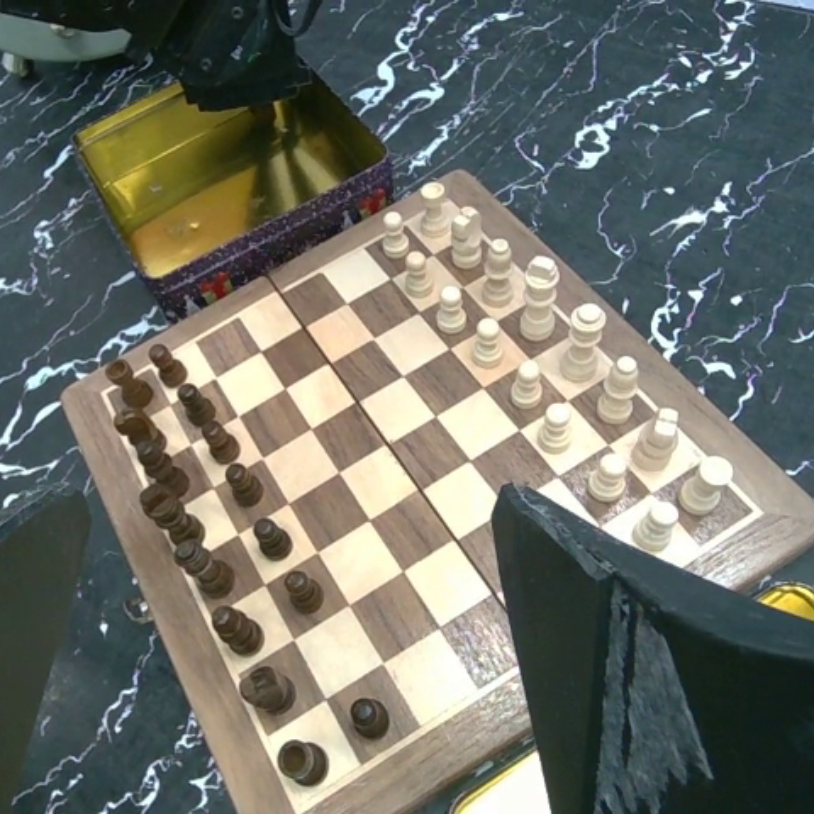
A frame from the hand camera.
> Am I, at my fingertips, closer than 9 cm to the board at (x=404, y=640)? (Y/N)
N
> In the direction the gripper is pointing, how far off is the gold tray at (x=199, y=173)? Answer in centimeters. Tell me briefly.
Roughly 39.6 cm ahead of the tips.
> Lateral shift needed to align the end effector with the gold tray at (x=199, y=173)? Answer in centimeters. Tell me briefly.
My estimate is 7.8 cm left.
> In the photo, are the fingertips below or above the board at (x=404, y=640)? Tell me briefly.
The fingertips appear above the board at (x=404, y=640) in the photo.
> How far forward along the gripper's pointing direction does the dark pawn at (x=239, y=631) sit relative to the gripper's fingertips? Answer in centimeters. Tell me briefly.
4.9 cm more.
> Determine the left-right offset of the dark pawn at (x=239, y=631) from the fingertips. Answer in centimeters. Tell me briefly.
Probably 2.8 cm left.
